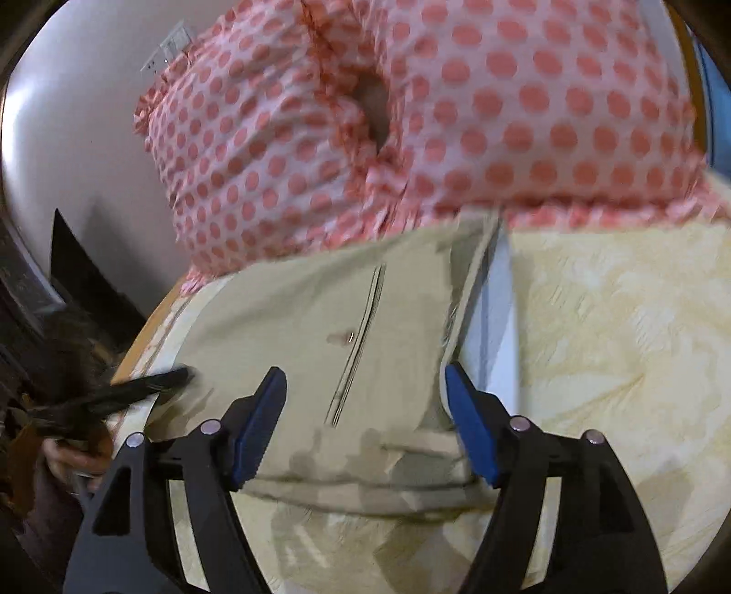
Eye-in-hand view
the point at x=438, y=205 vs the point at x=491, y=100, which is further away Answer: the point at x=438, y=205
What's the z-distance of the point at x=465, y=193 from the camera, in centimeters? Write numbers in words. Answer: twenty-six centimetres
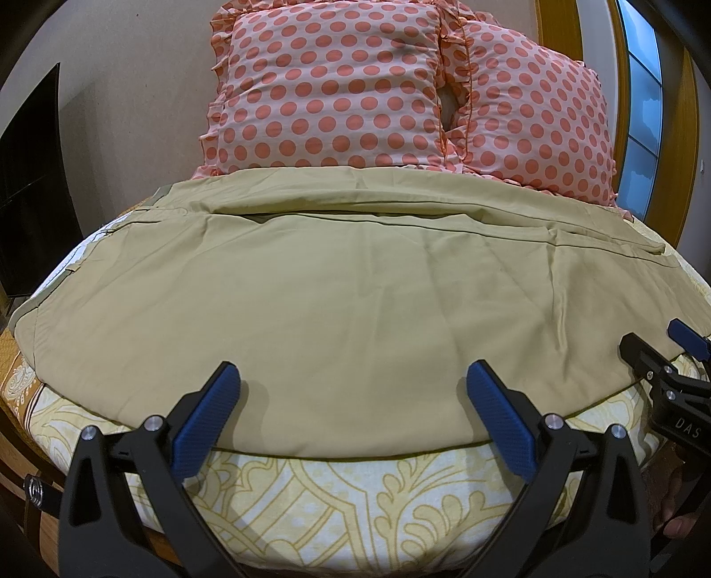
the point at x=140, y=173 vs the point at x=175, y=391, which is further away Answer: the point at x=140, y=173
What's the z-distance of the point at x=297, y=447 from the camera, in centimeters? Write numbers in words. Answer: ten centimetres
